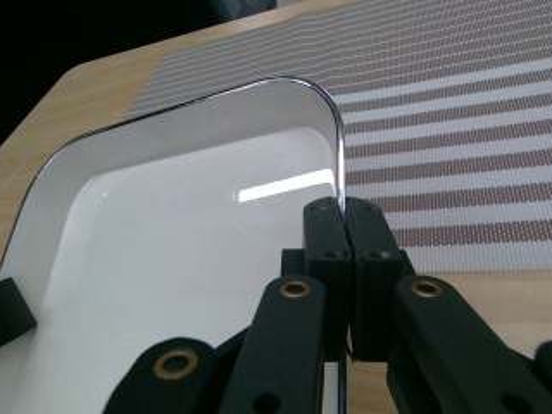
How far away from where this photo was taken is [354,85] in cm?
28.2

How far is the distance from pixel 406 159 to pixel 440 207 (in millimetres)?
41

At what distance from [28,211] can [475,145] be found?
0.235m

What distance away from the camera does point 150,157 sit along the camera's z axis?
20.0cm

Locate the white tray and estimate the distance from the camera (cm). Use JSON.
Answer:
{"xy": [176, 242], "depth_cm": 17.4}

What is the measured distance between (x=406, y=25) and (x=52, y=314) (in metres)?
0.316

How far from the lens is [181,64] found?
425 millimetres

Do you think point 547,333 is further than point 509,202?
No

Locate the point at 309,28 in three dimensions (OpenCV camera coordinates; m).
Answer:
(0.033, -0.174, 0.362)

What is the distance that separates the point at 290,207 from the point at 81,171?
0.119 m

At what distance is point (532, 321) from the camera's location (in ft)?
0.472

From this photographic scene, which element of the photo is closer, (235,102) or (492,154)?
(235,102)

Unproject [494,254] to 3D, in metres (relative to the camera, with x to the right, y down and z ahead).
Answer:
(0.102, 0.022, 0.166)

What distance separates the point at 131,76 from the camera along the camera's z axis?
45.9cm

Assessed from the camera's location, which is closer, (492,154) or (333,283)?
(333,283)

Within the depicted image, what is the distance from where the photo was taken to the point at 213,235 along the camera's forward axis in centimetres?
16.8

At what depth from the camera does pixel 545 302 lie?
0.479ft

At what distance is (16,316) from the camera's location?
0.479 ft
